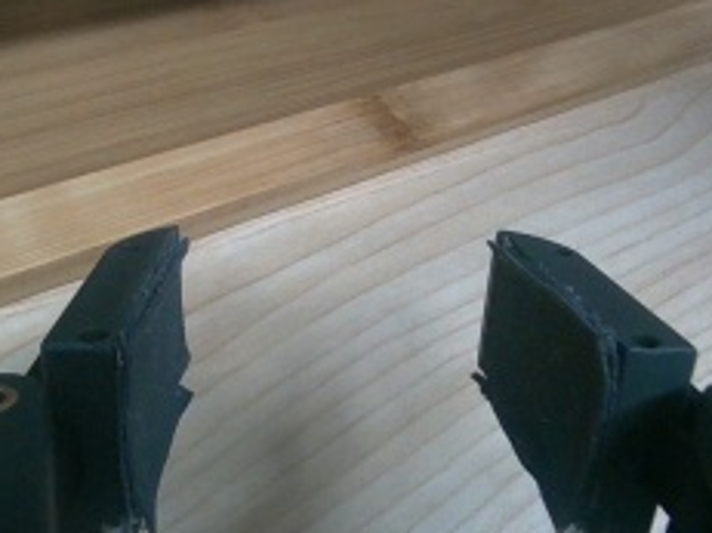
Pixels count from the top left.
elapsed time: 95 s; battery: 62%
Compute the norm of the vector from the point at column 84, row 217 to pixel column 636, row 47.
7.3 inches
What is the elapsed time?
95 s
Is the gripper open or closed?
The gripper is open.
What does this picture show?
Two dark gripper fingers are held apart in front of a pale wood-grain surface with a browner wooden strip and surface behind it.
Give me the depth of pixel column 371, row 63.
8.0 inches
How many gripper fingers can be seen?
Two
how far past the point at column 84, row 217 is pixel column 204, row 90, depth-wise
1.6 inches
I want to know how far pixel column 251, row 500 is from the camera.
4.9 inches
